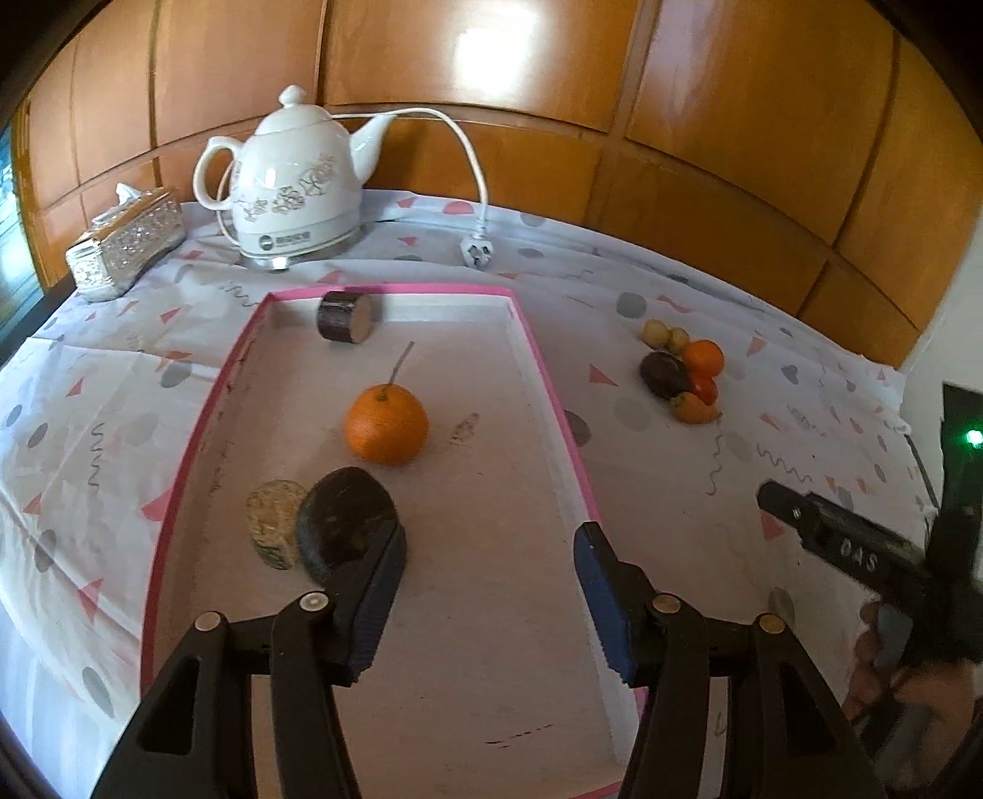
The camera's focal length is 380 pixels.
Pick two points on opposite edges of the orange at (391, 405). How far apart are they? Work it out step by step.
Real size ≈ 3.7 cm
Edge pixels: (371, 386), (427, 438)
Size in the image = √((427 - 371)² + (438 - 386)²) = 76 px
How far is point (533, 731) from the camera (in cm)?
11.3
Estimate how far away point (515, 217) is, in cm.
40.2
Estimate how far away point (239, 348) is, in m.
0.195
